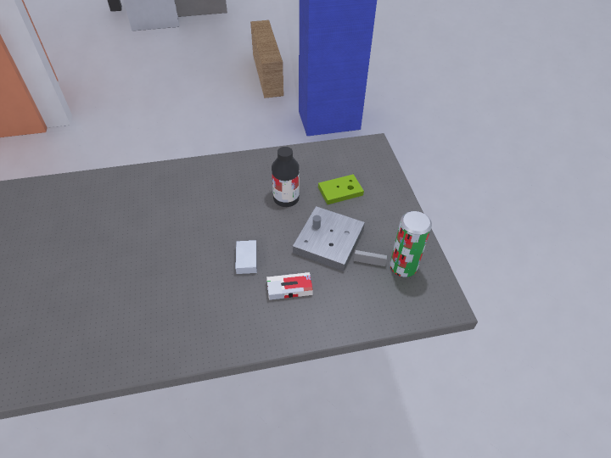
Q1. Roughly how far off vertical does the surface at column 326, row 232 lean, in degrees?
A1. Approx. 89°.

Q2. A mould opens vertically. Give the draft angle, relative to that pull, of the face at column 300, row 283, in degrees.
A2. Approx. 90°.

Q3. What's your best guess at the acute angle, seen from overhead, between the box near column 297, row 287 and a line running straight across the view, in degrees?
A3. Approx. 8°.

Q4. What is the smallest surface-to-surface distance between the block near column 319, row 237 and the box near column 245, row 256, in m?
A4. Approx. 0.07m.

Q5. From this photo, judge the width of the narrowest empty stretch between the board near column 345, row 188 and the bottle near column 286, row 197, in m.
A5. Approx. 0.05m.

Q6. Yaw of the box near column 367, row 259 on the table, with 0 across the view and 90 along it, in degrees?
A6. Approx. 12°.

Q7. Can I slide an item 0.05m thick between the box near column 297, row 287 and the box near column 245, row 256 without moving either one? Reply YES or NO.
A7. NO.

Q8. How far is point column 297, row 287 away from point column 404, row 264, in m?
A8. Approx. 0.20m.

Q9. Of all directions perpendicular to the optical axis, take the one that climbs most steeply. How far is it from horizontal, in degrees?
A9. Approx. 40°.

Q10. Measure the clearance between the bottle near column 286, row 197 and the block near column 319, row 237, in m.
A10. Approx. 0.05m.

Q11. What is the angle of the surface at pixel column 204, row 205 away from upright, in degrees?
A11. Approx. 90°.

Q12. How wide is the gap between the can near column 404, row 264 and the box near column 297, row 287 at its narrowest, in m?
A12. Approx. 0.16m.

